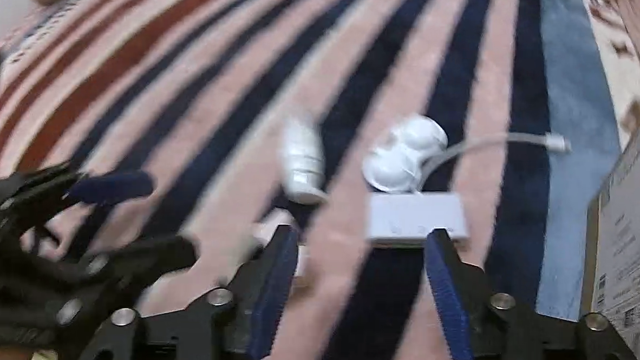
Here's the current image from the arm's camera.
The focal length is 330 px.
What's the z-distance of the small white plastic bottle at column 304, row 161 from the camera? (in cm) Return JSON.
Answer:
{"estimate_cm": 18.7}
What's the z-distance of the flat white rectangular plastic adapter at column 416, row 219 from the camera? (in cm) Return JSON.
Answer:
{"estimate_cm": 16.8}
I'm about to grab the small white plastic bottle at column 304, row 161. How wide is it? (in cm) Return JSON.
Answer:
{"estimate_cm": 2.5}
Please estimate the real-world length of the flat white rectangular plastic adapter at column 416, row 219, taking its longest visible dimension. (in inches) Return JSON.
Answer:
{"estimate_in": 2.0}
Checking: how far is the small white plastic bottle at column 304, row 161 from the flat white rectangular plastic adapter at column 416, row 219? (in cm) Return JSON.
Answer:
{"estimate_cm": 7.0}
